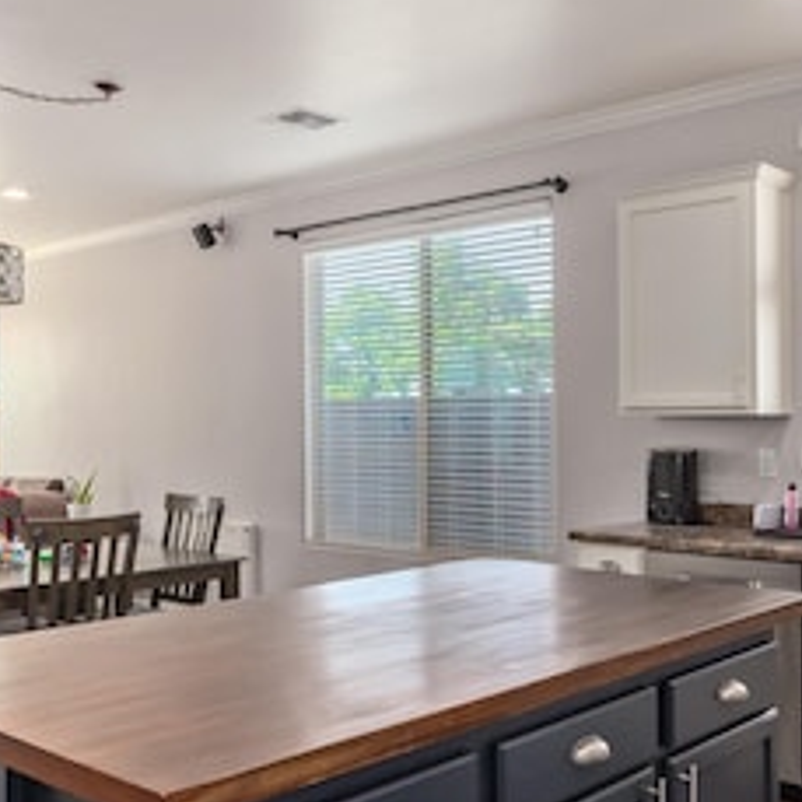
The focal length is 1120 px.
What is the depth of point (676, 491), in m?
4.46
